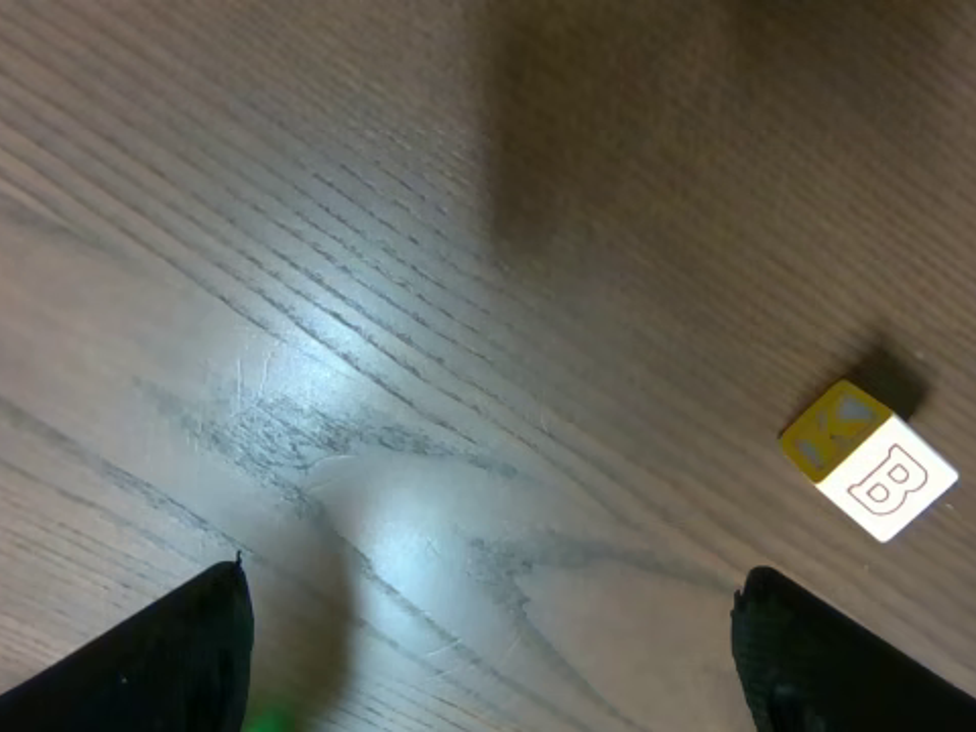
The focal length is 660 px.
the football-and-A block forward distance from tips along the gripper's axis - 8.6 centimetres
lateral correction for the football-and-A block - right
